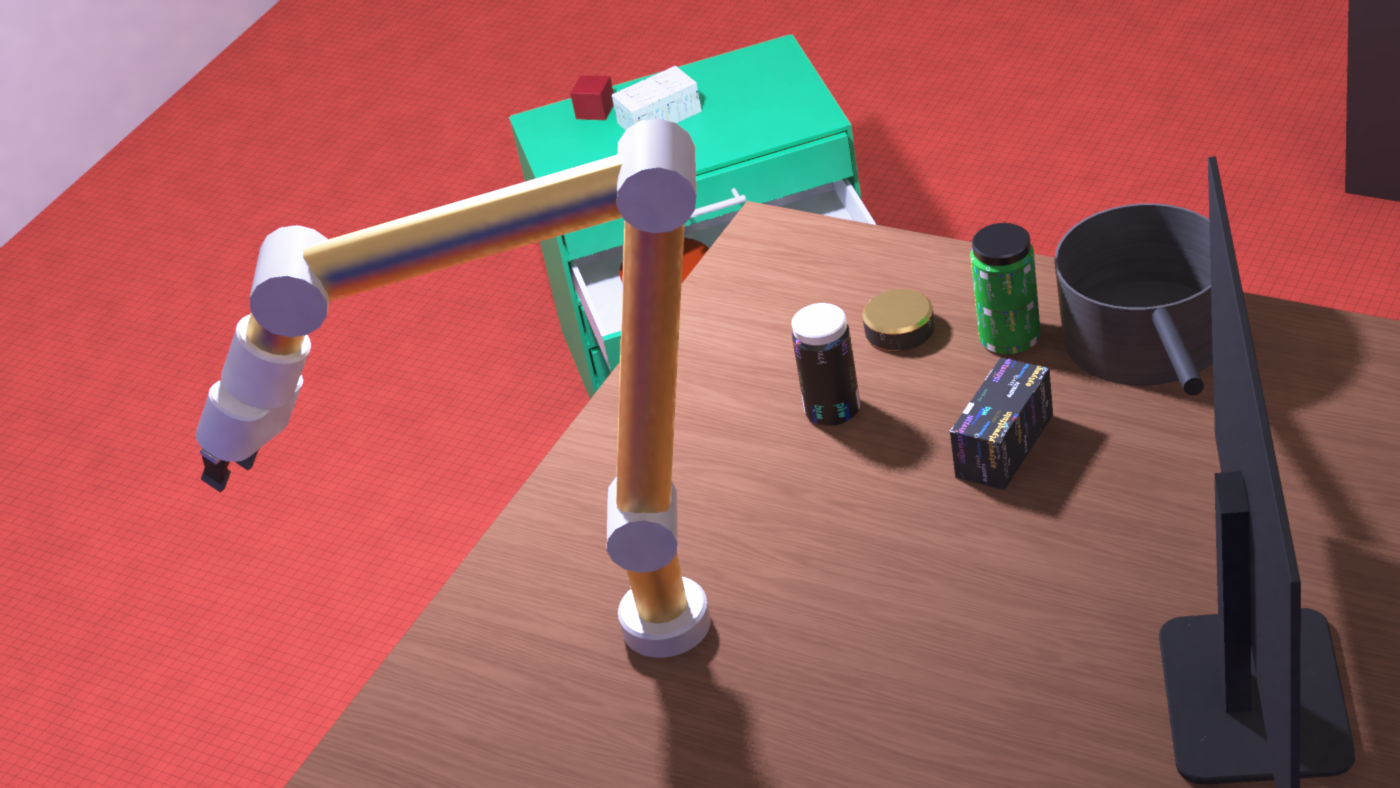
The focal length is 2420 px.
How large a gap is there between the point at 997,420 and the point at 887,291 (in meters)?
0.32

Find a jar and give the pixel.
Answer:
(1005,288)

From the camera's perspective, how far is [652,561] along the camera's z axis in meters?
2.49

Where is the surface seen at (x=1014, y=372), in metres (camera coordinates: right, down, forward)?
(0.355, -0.024, 2.734)

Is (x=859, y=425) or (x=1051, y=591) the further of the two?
(x=859, y=425)

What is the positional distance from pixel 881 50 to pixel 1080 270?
219.8cm

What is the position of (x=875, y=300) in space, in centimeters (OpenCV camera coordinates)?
(21.2, -11.3, 293.1)

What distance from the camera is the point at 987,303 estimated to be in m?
2.82

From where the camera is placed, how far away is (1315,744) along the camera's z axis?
2338 mm

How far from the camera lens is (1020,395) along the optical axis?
2.70m

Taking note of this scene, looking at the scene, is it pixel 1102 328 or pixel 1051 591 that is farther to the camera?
pixel 1102 328

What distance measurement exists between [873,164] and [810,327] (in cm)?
200.6

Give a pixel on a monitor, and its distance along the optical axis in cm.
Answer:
(1250, 591), 229.1 cm

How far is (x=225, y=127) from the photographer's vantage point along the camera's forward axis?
518.2 cm

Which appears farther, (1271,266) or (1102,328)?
(1271,266)

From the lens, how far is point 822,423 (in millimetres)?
2814

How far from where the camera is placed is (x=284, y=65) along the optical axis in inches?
210.35

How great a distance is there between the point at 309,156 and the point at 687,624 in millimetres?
2711

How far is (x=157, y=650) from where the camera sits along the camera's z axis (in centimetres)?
396.8
